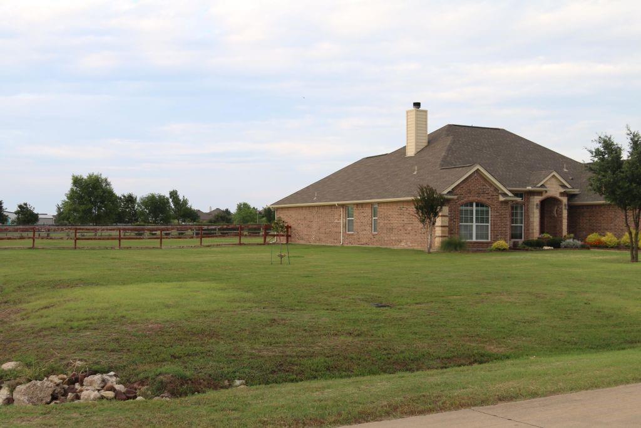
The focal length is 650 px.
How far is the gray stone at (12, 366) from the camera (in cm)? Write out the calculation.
Edges: (0, 367), (21, 364)
Actual span ≈ 36.2 cm
Apparent span = √((21 − 0)² + (367 − 364)²) = 21 px
Depth = focal length × actual span / apparent span = 650 × 36.2 / 21 = 1120.5 cm
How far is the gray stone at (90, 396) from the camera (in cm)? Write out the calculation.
Edges: (79, 396), (101, 396)
Actual span ≈ 31.2 cm
Apparent span = 101 − 79 = 22 px
Depth = focal length × actual span / apparent span = 650 × 31.2 / 22 = 921.8 cm
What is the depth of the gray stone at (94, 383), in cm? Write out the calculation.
Edges: (82, 382), (107, 382)
Actual span ≈ 37.0 cm
Apparent span = 107 − 82 = 25 px
Depth = focal length × actual span / apparent span = 650 × 37.0 / 25 = 962.0 cm
